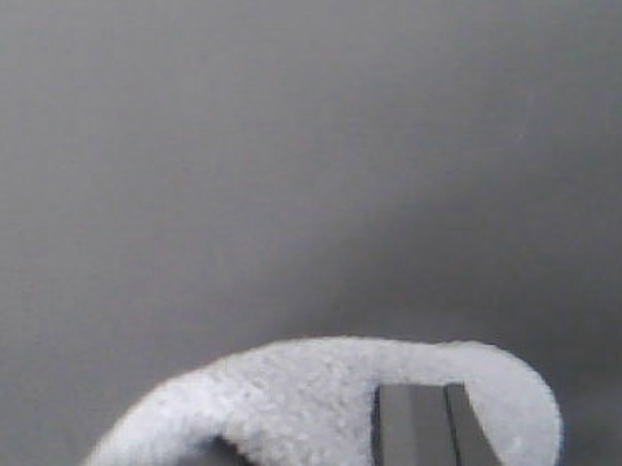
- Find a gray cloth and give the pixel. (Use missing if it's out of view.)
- (307, 395)
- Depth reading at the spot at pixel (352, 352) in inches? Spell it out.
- Five inches
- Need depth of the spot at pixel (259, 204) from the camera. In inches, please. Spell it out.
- Thirteen inches
